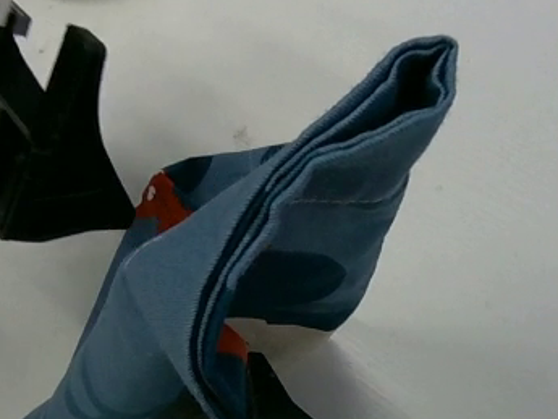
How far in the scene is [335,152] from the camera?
0.304 ft

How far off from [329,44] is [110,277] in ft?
0.773

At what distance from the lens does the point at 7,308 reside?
42.0 cm

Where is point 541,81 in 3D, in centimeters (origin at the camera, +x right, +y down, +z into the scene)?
(17.9, -8.6, 46.0)

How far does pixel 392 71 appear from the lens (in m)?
0.092

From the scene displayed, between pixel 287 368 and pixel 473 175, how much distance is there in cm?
17.7

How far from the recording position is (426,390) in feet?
1.228

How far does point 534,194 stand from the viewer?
0.423m

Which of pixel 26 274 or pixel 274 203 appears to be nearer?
pixel 274 203

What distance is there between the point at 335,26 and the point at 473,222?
185 millimetres

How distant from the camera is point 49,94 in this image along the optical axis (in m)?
0.281

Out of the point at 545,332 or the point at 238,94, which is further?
the point at 238,94

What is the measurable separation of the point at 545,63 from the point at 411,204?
0.144 metres

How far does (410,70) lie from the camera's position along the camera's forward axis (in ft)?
0.308

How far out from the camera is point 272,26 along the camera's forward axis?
1.653ft

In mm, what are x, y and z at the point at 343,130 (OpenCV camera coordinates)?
(9, -11, 93)

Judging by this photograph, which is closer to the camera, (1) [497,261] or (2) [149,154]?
(1) [497,261]
